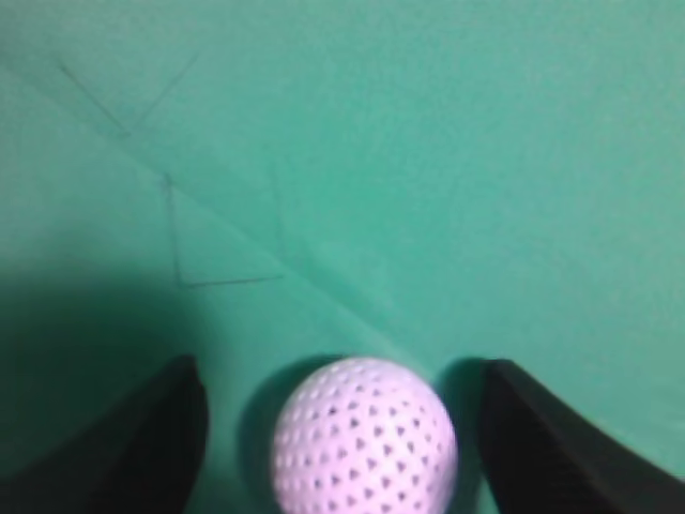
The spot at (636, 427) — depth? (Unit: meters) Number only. 0.127
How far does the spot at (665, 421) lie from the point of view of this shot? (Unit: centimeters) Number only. 12.7
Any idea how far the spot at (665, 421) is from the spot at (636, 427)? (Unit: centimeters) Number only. 0.7
